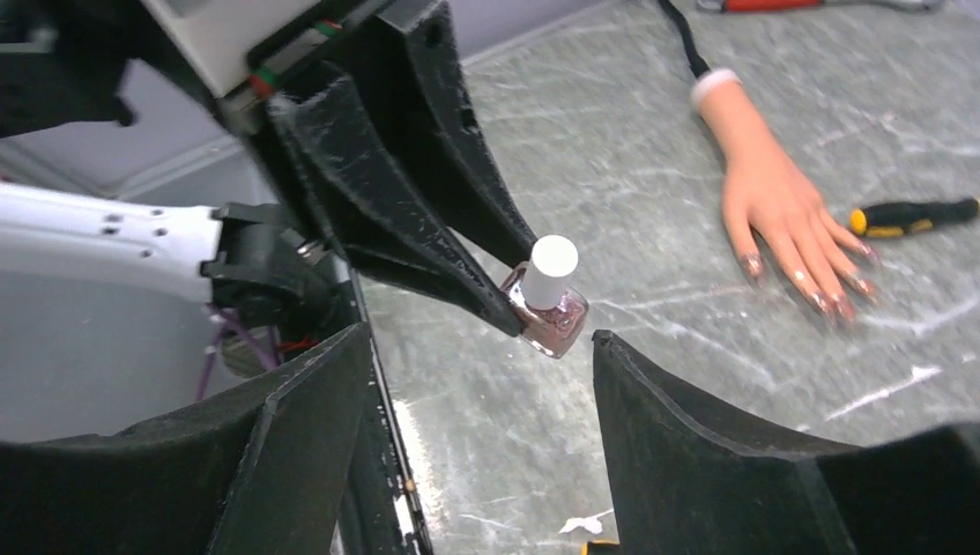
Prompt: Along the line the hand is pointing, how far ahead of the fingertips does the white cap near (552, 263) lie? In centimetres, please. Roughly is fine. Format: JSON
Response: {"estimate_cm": 3}

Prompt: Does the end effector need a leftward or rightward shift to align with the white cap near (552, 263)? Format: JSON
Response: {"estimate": "right"}

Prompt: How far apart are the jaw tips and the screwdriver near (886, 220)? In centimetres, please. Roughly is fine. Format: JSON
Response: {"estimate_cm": 44}

